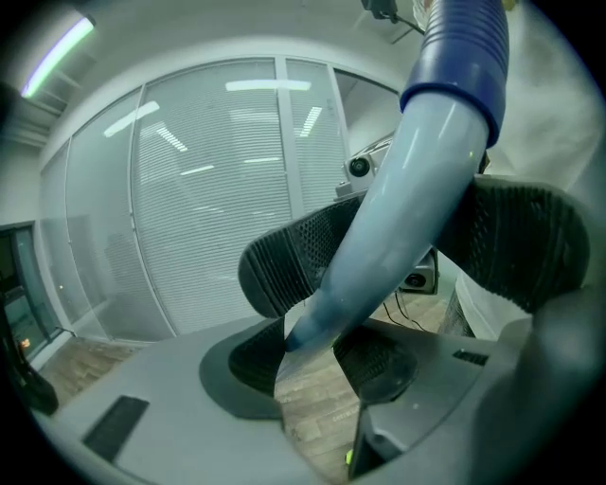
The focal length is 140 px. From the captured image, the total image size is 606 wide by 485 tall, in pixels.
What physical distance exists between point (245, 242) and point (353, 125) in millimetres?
3497

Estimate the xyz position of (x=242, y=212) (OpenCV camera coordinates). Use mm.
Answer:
(-445, -200, 926)

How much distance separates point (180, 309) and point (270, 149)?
146.4 centimetres

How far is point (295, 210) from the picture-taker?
102.4 centimetres

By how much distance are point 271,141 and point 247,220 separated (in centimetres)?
59.1

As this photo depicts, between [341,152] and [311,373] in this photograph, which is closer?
[311,373]

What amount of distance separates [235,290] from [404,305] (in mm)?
1625

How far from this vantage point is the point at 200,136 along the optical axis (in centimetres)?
73.1

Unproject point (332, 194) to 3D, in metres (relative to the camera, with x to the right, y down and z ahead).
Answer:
(0.202, -0.371, 1.087)

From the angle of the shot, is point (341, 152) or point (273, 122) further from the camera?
point (341, 152)

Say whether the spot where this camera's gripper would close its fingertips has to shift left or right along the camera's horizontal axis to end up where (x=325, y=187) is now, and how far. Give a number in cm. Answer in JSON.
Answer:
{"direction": "right", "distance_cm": 13.1}

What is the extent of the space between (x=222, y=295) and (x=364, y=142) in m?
3.565

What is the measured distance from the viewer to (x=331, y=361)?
888 millimetres

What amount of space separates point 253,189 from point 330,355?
4.511ft

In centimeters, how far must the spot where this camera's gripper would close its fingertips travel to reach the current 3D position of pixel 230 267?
103.8

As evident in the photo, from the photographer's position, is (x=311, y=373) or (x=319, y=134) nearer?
(x=311, y=373)

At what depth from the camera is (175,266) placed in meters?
0.842

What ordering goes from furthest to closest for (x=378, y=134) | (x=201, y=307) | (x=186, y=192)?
(x=378, y=134), (x=201, y=307), (x=186, y=192)

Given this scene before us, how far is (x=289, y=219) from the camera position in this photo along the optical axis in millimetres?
1021

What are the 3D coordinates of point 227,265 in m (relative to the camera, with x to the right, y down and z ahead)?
(-0.582, 0.178, 0.958)

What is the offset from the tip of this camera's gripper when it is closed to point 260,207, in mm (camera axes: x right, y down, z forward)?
(-332, -288, 844)

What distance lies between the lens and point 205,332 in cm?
99.1

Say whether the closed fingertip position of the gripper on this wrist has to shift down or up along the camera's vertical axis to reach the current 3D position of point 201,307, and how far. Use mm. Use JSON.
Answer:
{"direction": "down", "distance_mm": 486}

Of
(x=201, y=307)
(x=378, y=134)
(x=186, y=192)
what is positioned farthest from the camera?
(x=378, y=134)

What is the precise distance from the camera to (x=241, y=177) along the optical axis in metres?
0.879

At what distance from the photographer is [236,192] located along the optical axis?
0.888m

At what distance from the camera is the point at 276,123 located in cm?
86.0
